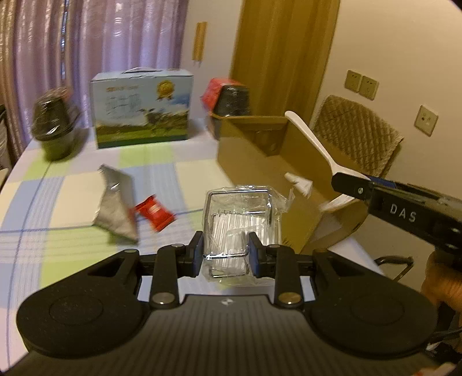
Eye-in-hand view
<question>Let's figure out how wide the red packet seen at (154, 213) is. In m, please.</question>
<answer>I'd estimate 0.040 m.</answer>
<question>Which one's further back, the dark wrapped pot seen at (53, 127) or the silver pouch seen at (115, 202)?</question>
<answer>The farther one is the dark wrapped pot.</answer>
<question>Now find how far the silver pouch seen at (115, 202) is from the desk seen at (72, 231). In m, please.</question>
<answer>~0.117 m</answer>
